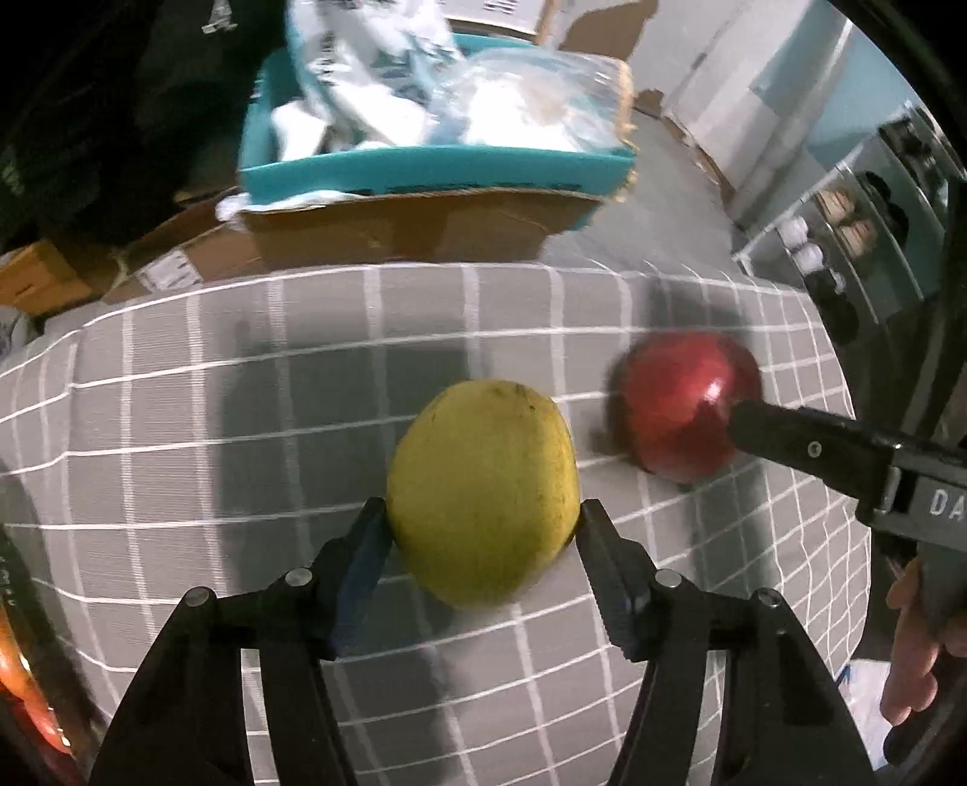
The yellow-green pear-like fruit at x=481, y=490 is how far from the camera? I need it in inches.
3.6
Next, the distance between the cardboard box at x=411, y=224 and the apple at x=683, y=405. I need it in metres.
0.268
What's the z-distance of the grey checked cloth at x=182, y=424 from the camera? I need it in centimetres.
11.8
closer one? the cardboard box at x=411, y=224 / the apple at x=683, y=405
apple
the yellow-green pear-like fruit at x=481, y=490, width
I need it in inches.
2.2
